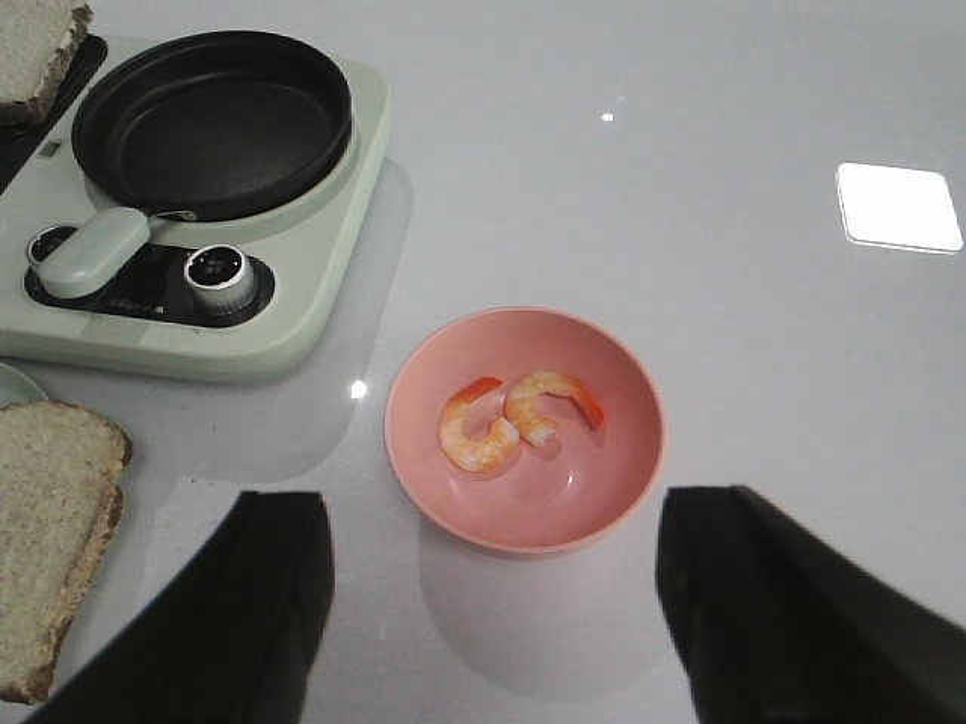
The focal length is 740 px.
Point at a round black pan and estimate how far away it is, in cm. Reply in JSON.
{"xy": [222, 124], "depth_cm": 48.4}
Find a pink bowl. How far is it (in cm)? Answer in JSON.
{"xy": [559, 496], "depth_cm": 38.4}
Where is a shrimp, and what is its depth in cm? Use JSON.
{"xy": [474, 453], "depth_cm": 39.2}
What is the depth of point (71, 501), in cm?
35.5
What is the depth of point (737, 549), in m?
0.098
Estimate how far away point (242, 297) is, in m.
0.387
